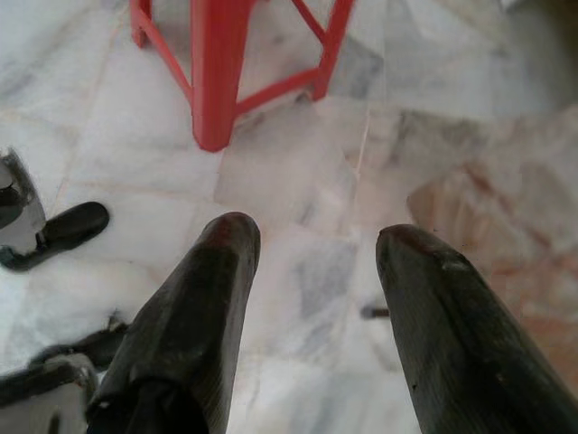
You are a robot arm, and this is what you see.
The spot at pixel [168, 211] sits 74.3 cm from the camera.
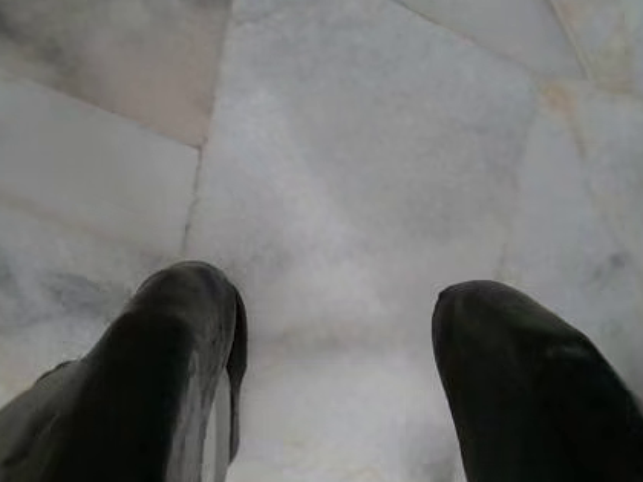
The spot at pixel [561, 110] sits 65.5 cm from the camera.
